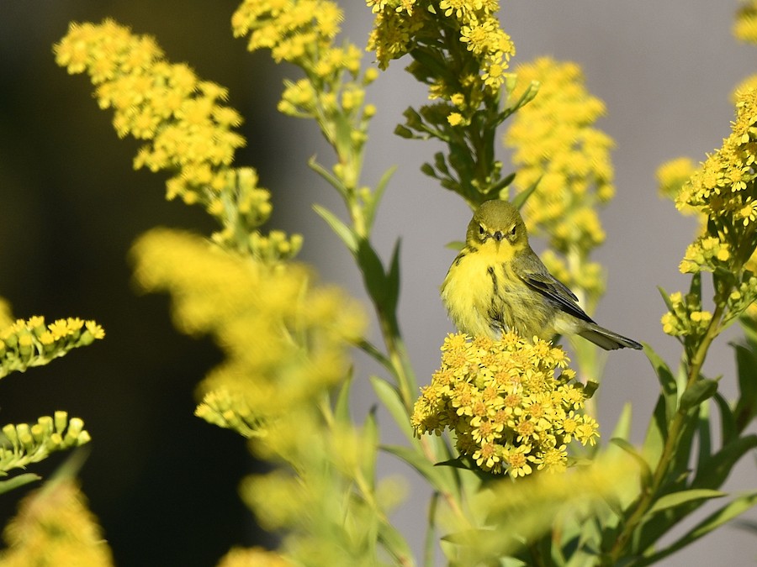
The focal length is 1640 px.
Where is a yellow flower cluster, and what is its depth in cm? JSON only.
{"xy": [176, 129], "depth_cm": 68.2}
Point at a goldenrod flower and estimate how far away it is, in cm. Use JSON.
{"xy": [563, 169], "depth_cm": 77.5}
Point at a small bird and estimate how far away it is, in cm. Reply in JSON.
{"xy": [514, 286], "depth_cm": 90.7}
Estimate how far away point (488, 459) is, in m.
0.569
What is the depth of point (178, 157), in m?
0.685
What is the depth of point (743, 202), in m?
0.614
